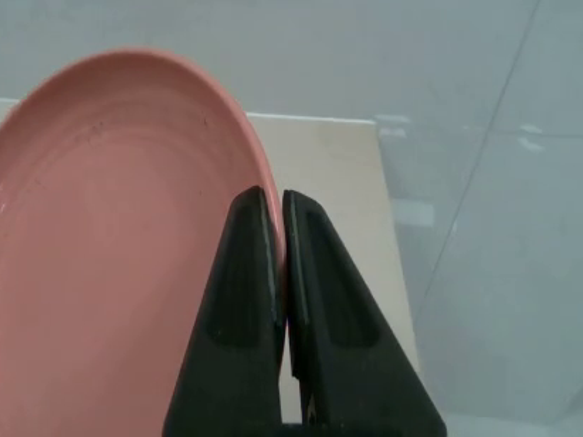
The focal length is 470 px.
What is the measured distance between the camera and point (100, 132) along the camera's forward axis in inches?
6.86

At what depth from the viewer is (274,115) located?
0.703 metres

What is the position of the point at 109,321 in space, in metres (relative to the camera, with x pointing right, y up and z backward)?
(-0.065, -0.037, -0.160)

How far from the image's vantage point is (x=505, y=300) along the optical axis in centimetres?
94.5

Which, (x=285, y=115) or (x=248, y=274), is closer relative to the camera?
(x=248, y=274)

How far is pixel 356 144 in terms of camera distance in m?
0.675

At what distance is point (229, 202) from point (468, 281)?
85.5cm

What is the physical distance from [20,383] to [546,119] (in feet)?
2.383

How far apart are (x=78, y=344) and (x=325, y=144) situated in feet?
1.775

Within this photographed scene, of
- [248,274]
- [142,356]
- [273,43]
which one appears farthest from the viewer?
[273,43]

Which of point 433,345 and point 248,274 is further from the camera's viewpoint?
point 433,345

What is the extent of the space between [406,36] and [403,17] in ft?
0.080

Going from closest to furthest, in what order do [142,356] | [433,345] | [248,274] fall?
[248,274], [142,356], [433,345]

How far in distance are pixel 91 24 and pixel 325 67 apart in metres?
0.330

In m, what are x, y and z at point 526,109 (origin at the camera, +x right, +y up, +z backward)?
(0.324, 0.151, -0.685)

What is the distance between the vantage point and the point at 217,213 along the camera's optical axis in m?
0.144

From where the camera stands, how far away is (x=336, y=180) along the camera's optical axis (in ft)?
2.037

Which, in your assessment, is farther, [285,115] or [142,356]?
[285,115]

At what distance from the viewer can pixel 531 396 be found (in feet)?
3.837

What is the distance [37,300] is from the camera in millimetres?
175

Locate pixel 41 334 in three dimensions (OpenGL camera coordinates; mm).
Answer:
(-97, -45, -171)

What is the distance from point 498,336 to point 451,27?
67.6 cm

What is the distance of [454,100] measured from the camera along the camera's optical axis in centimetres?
67.8
